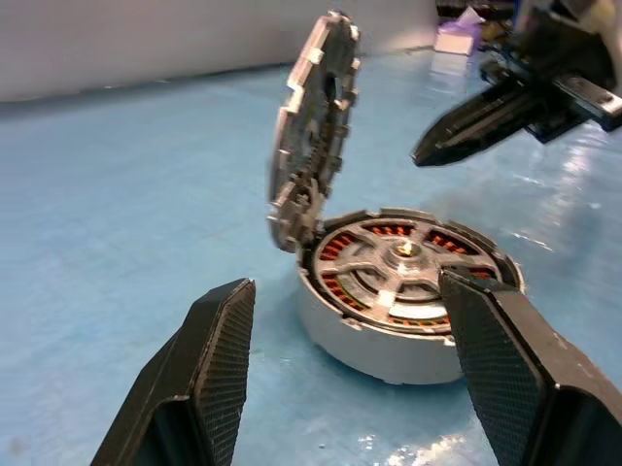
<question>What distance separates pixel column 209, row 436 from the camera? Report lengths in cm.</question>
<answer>Roughly 6.7 cm</answer>
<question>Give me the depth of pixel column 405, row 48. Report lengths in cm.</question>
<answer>Roughly 87.0 cm</answer>
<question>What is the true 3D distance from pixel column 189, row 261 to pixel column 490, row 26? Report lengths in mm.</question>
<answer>Roughly 1019 mm</answer>
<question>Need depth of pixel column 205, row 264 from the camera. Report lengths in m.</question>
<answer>Roughly 0.204 m</answer>
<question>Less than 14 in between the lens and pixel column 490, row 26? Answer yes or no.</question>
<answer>No</answer>
